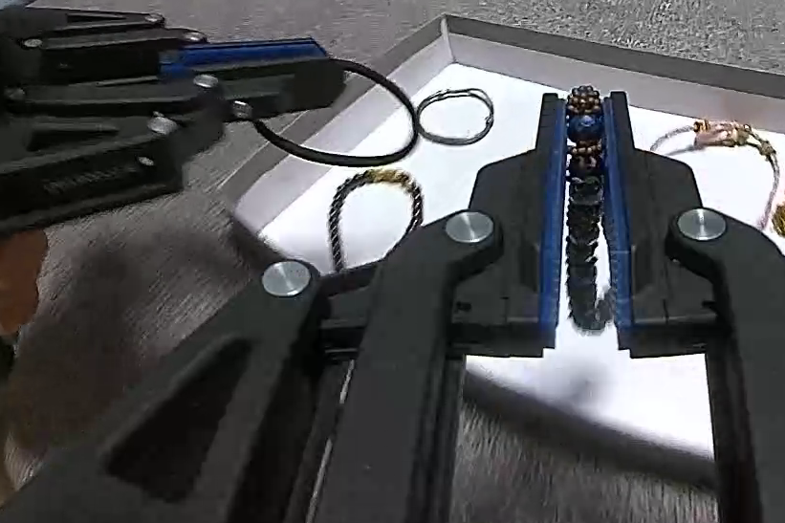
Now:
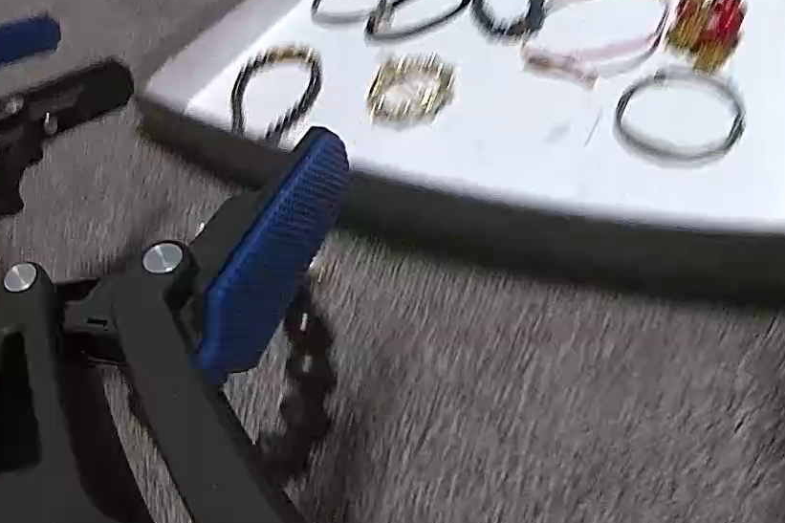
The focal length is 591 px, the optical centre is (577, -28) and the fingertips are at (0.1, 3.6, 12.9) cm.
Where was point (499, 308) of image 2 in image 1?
[588, 489]
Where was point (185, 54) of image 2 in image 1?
[279, 168]
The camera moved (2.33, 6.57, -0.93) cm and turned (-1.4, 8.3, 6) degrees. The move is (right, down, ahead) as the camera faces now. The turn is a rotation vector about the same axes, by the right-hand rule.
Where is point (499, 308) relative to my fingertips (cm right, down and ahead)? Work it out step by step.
Match in image 1: (588, 489)
Lens distortion: too large to triangulate
Depth ≈ 15.1 cm
Right of the camera ≈ -2.3 cm
Down from the camera ≈ 9.8 cm
From the fingertips = (right, down, depth) - fingertips = (-2.3, 9.8, 15.1) - (0.1, 3.6, 12.9) = (-2.4, 6.2, 2.2) cm
Would the fingertips close on that exact spot? no
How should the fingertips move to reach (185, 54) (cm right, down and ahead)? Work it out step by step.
Match in image 1: (279, 168)
Lens distortion: too large to triangulate
Depth ≈ 24.7 cm
Right of the camera ≈ -19.7 cm
Down from the camera ≈ 4.2 cm
From the fingertips = (right, down, depth) - fingertips = (-19.7, 4.2, 24.7) - (0.1, 3.6, 12.9) = (-19.8, 0.6, 11.8) cm
Would the fingertips close on that exact spot? no
